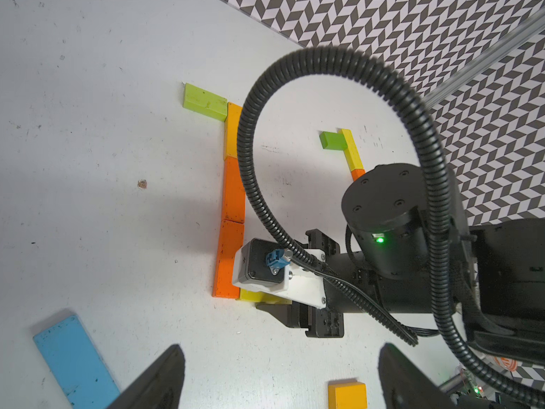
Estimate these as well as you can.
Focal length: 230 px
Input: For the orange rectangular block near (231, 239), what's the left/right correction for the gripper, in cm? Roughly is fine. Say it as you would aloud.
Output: Left: five centimetres.
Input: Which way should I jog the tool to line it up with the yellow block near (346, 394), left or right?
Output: Right.
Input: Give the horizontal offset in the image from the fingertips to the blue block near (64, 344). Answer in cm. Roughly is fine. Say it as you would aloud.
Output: Left: eighteen centimetres.
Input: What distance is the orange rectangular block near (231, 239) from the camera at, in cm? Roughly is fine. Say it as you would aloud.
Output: Thirty centimetres.
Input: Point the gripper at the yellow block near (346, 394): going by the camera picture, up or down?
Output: Down.
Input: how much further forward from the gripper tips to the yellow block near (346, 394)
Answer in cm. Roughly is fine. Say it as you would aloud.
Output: Twelve centimetres.
